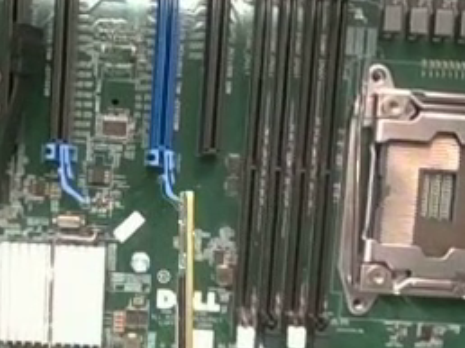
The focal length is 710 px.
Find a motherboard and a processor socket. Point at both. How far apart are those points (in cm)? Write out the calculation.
Motherboard: pixel (382, 38), depth ≈ 28.8 cm
Processor socket: pixel (438, 159), depth ≈ 29.0 cm
Difference in the image plane ≈ 5.4 cm
Depth difference = 29.0 - 28.8 = 0.2 cm
Distance = sqrt(difference in the image plane^2 + depth difference^2) = sqrt(5.4^2 + 0.2^2) = 5.4 cm
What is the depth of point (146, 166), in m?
0.290
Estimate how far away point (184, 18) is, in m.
0.287
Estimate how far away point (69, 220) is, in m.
0.293
